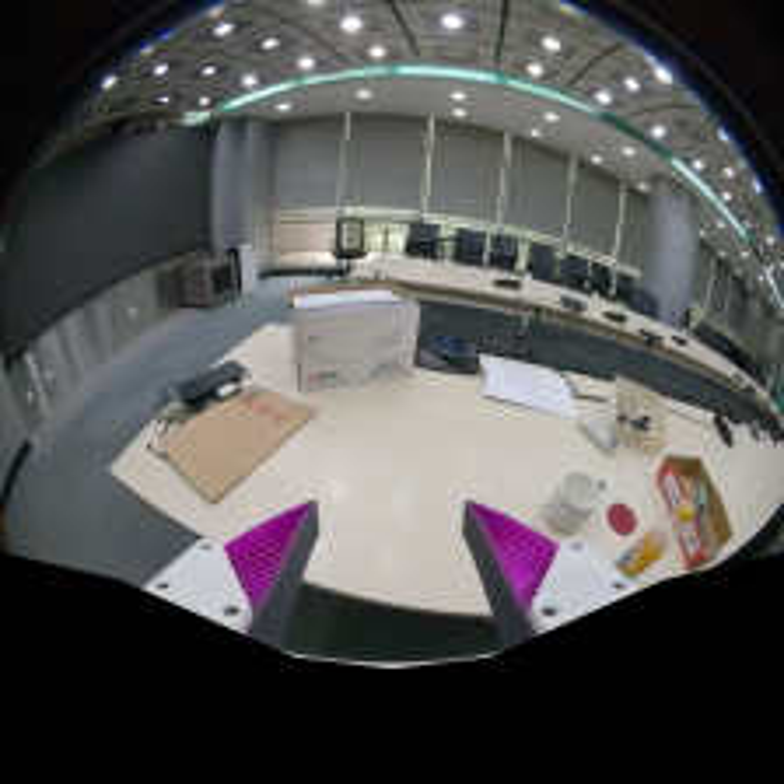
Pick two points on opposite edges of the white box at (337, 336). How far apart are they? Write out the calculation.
Real size ≈ 32.2 cm
Edges: (291, 341), (417, 329)
Size in the image = √((417 - 291)² + (341 - 329)²) = 127 px
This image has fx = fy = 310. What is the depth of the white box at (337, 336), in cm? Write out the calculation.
Depth = focal length × real size / size in the image = 310 × 32.2 / 127 = 78.6 cm
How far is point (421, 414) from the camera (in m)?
0.750
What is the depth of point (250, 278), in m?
3.890
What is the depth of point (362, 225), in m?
4.516
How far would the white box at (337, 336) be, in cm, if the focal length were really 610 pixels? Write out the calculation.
Depth = focal length × real size / size in the image = 610 × 32.2 / 127 = 154.7 cm
